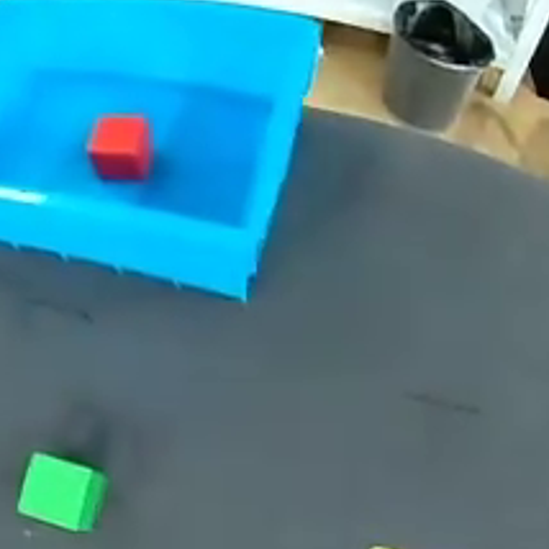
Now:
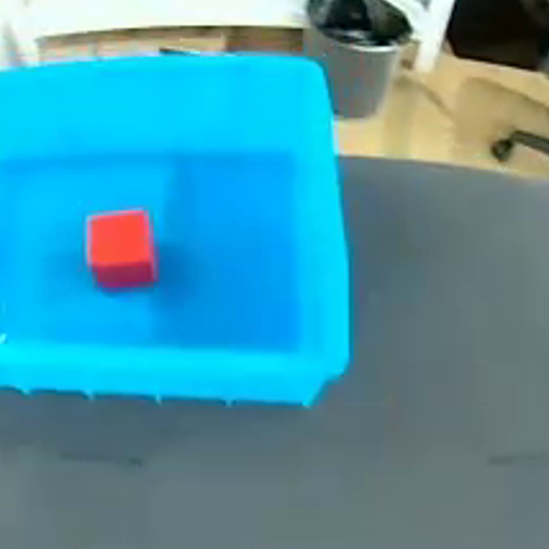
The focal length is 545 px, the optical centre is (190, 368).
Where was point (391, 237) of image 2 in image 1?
[365, 183]
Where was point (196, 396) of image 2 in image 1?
[148, 271]
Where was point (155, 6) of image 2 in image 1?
out of view
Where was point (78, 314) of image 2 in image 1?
[74, 194]
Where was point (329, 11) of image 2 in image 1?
[418, 22]
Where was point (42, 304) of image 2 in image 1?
[47, 180]
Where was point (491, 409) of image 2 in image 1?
[423, 350]
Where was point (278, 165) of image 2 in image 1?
[279, 107]
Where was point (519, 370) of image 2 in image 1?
[461, 324]
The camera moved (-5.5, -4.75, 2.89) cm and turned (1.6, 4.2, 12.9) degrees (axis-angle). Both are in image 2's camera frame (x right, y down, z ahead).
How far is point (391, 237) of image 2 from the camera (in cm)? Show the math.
In image 1: (365, 183)
Lens distortion: too large to triangulate
Depth by eye ~ 28.0 cm
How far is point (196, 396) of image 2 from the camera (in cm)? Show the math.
In image 1: (148, 271)
Lens distortion: small
Corrected for the turn = (148, 271) rotated by (-1.6, -4.2, -12.9) degrees = (89, 302)
Parallax in x = 89 - 196 = -107 px
Pixels from centre = 89 - 190 = -101 px
Depth = (focal length * move right - pixels from centre * move ahead) / parallax = (545 * (-5.5) - (-101) * 2.89) / (-107) = (-2997.5 - (-291.89)) / (-107) = -2705.61 / (-107) = 25.3 cm
